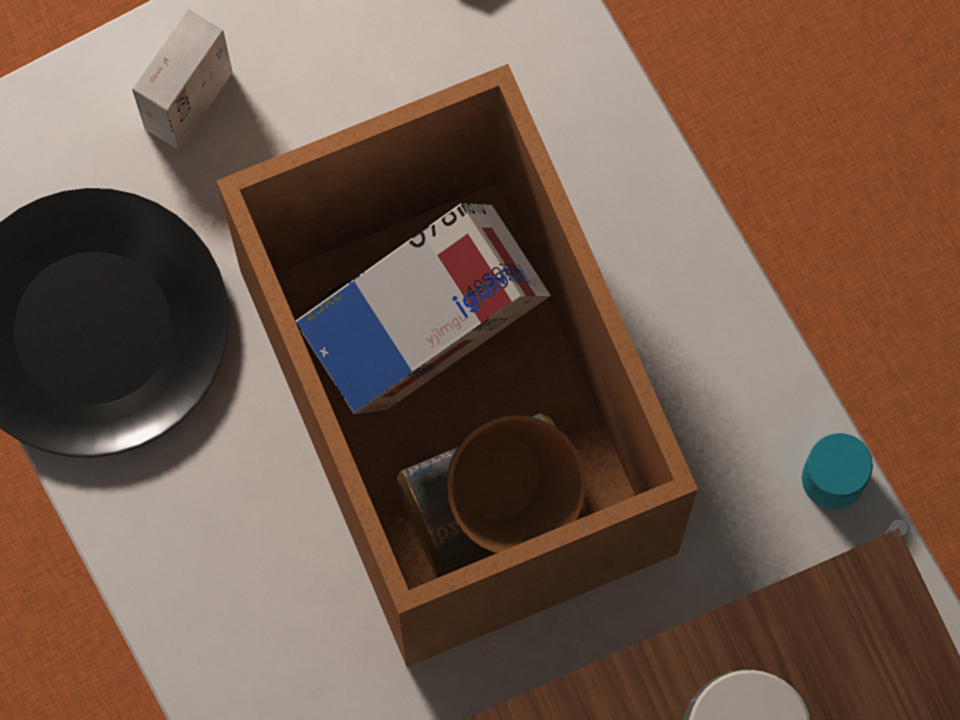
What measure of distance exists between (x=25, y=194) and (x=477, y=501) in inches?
15.83

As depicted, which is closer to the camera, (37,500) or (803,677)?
(803,677)

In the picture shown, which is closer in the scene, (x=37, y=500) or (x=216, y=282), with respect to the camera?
(x=216, y=282)

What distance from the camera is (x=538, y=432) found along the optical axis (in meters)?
2.196

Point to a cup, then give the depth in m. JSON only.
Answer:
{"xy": [515, 482], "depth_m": 2.246}

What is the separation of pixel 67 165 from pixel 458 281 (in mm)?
406

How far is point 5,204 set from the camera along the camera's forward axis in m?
2.376

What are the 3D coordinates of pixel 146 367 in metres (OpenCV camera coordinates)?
(-0.229, 0.005, 2.344)

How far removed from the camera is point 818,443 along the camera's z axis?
2.288 meters

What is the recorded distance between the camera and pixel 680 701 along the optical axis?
81.14 inches

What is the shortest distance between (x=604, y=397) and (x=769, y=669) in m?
0.280

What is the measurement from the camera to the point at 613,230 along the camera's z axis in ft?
7.781

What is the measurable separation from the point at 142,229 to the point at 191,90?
0.106m

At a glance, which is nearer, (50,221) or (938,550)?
(50,221)

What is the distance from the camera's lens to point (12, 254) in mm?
2354

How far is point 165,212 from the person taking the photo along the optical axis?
2.353 meters

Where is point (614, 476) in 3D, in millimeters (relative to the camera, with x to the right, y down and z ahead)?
(92, 80, 2327)

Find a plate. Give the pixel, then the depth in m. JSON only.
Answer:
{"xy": [104, 322], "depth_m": 2.352}

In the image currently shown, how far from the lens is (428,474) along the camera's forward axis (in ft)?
7.413
